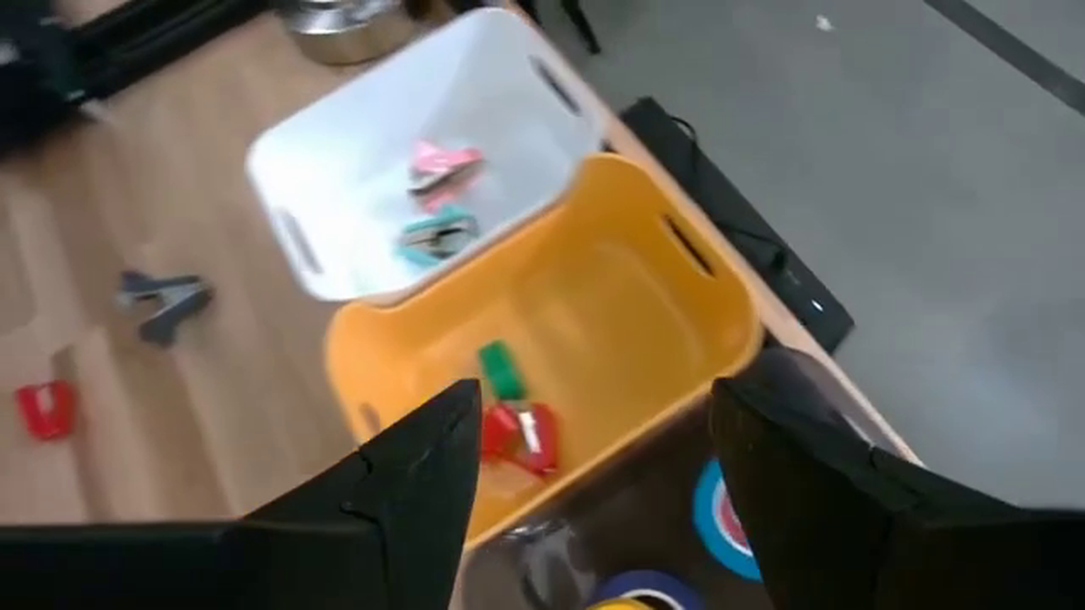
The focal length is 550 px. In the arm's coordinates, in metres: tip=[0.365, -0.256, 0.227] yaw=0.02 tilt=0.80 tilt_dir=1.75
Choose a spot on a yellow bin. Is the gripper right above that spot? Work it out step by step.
Yellow bin: pixel (607, 295)
Where the gripper would land: (631, 497)
Gap right in the image ≈ -0.008 m
Gap up in the image ≈ 0.125 m
Image right, in the arm's axes = (cos(yaw), sin(yaw)) = (cos(0.02), sin(0.02)) = (1.000, 0.020)
Image up, in the arm's axes = (-sin(yaw), cos(yaw)) = (-0.020, 1.000)
Move = gap right × image right + gap up × image up = -0.008 × (1.000, 0.020) + 0.125 × (-0.020, 1.000) = (-0.011, 0.125) m
Goal = tip + move = (0.365, -0.256) + (-0.011, 0.125) = (0.354, -0.131) m
Length of the move = √((-0.011)² + 0.125²) = 0.125 m
Lined up (within 0.02 m)? 0.125 ≥ 0.02, so no
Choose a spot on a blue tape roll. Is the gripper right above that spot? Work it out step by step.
Blue tape roll: pixel (717, 526)
Where the gripper would land: (631, 497)
Gap right in the image ≈ 0.041 m
Gap up in the image ≈ -0.017 m
Image right, in the arm's axes = (cos(yaw), sin(yaw)) = (cos(0.02), sin(0.02)) = (1.000, 0.020)
Image up, in the arm's axes = (-sin(yaw), cos(yaw)) = (-0.020, 1.000)
Move = gap right × image right + gap up × image up = 0.041 × (1.000, 0.020) + (-0.017) × (-0.020, 1.000) = (0.041, -0.016) m
Goal = tip + move = (0.365, -0.256) + (0.041, -0.016) = (0.406, -0.272) m
Length of the move = √(0.041² + (-0.016)²) = 0.044 m
Lined up (within 0.02 m)? 0.044 ≥ 0.02, so no
